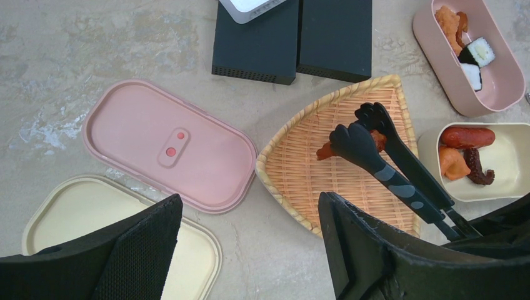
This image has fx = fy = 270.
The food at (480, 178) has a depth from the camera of 37.1 cm.
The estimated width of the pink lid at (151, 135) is 10.0 cm.
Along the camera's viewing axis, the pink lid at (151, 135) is 29.6 cm out.
